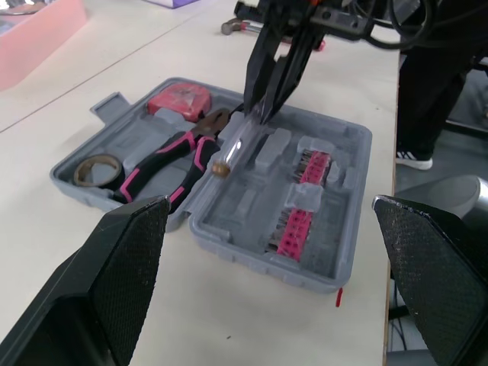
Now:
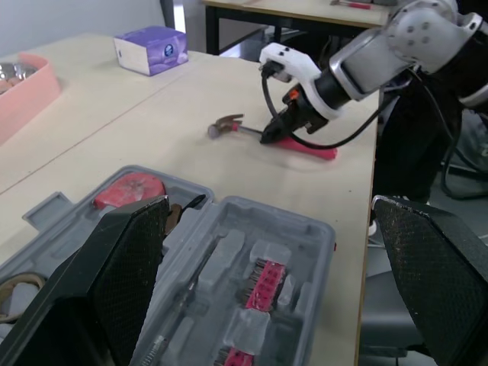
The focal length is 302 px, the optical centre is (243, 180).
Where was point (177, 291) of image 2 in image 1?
[238, 170]
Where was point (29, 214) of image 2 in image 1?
[95, 107]
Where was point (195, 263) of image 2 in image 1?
[250, 151]
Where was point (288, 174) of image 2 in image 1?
[320, 93]
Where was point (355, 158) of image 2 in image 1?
[380, 82]
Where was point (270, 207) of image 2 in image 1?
[310, 111]
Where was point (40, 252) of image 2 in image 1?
[107, 141]
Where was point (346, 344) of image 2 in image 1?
hidden
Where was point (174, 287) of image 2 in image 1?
[235, 167]
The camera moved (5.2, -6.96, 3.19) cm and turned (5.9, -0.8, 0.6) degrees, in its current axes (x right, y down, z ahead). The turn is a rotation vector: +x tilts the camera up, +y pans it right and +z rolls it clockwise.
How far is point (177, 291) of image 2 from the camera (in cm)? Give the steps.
In image 1: (238, 170)
Lens distortion: small
Without the rotation = (238, 170) rotated by (-5.9, 0.8, -0.6) degrees = (242, 201)
Shift in y = 201 - 291 = -90 px
Pixels from centre = 201 - 180 = 21 px
Depth = (focal length × move down - pixels from centre × move ahead) / shift = (302 × (-6.96) - 21 × 3.19) / (-90) = (-2101.92 - 66.99) / (-90) = -2168.91 / (-90) = 24.1 cm
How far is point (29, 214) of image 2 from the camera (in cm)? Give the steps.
In image 1: (95, 107)
Lens distortion: small
Without the rotation = (95, 107) rotated by (-5.9, 0.8, -0.6) degrees = (102, 141)
Shift in x = 102 - 29 = 73 px
Pixels from centre = 102 - 243 = -141 px
Depth = (focal length × move right - pixels from centre × move ahead) / shift = (302 × 5.2 - (-141) × 3.19) / 73 = (1570.4 - (-449.79)) / 73 = 2020.19 / 73 = 27.7 cm
